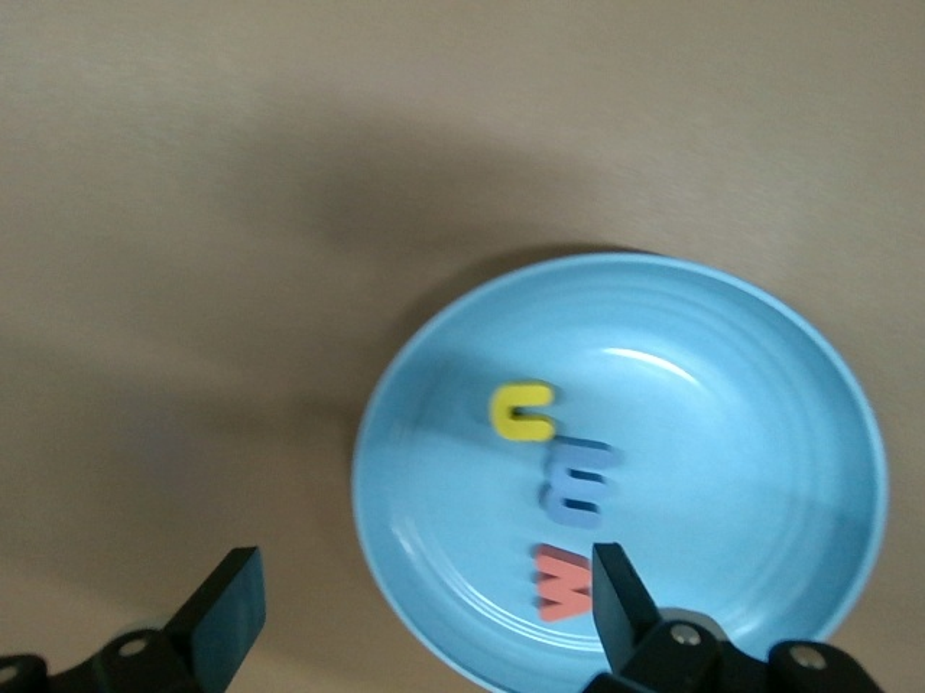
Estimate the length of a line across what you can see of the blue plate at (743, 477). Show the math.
Real size ≈ 19.3 cm
Edge pixels: (354, 511), (874, 421)
Size in pixels = √((874 − 354)² + (511 − 421)²) = 528 px
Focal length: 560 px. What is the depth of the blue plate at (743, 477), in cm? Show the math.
Distance from the camera = focal length × real size ÷ size in pixels = 560 × 19.3 ÷ 528 = 20.5 cm
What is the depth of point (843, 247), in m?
0.203
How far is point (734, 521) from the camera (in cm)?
22.9
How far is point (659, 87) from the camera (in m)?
0.197
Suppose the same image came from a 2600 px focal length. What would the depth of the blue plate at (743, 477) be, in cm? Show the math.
Distance from the camera = focal length × real size ÷ size in pixels = 2600 × 19.3 ÷ 528 = 95.0 cm
